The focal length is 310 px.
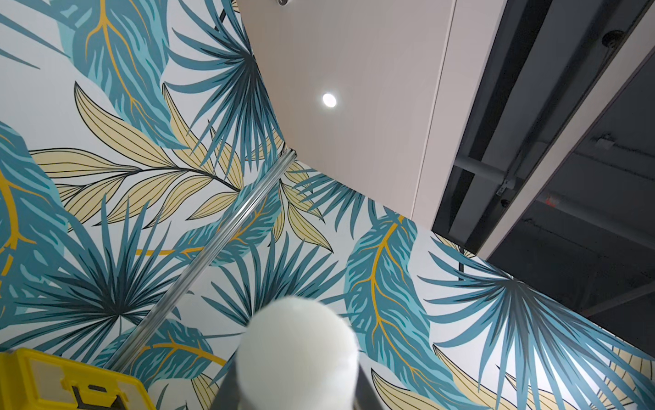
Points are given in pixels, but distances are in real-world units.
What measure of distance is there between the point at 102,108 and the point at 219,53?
0.286 meters

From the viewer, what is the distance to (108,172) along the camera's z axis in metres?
0.577

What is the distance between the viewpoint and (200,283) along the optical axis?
2.962ft

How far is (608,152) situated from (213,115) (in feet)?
10.534

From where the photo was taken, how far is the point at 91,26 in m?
0.445

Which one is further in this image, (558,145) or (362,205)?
(558,145)

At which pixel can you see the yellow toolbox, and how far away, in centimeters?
(69, 407), 51.7 centimeters

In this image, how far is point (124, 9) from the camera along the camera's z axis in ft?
1.554

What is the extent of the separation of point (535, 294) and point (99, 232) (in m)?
0.999

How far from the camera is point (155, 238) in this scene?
753mm

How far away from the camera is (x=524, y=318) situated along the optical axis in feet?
2.557

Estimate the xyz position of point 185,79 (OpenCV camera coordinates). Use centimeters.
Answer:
(-31.4, -26.0, 63.3)

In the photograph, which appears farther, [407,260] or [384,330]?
[407,260]

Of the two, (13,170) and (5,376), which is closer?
(13,170)

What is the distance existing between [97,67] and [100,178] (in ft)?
0.665

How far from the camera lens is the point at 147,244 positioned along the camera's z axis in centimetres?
73.9

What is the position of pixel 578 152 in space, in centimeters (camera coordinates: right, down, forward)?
(209.7, -43.1, 285.0)

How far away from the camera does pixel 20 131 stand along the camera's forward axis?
1.396ft
